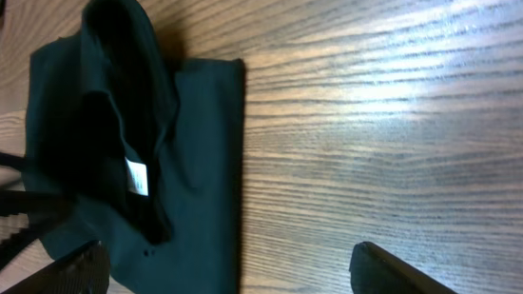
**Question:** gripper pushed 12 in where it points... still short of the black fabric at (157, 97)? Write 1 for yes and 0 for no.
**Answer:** 0

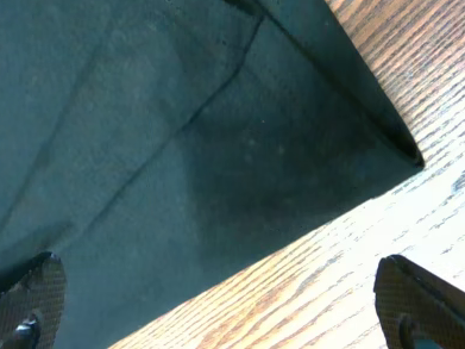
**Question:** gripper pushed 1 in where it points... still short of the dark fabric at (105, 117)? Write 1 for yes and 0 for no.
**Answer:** 1

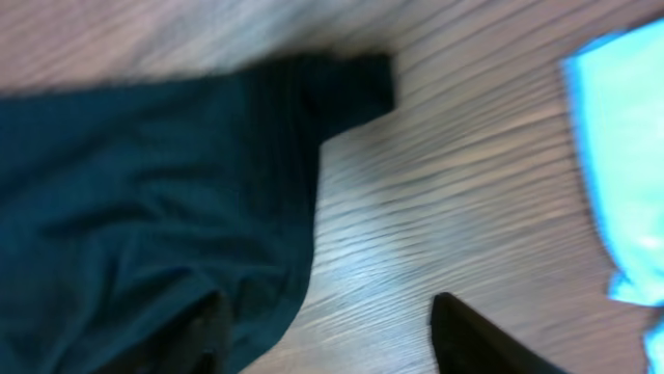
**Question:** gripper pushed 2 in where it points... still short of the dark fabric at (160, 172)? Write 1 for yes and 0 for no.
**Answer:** 1

